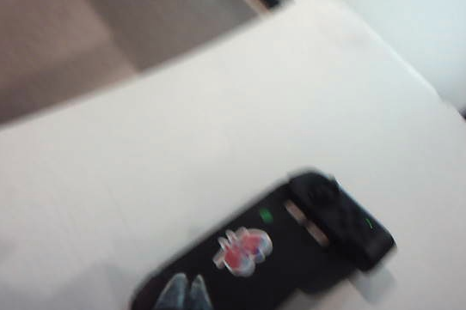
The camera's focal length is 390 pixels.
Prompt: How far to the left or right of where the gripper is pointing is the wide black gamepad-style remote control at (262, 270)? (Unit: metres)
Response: right by 0.037 metres

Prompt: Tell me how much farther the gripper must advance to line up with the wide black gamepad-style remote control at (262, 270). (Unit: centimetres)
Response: 15.6 centimetres

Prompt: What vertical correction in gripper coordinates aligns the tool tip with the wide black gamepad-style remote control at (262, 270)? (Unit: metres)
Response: down by 0.164 metres

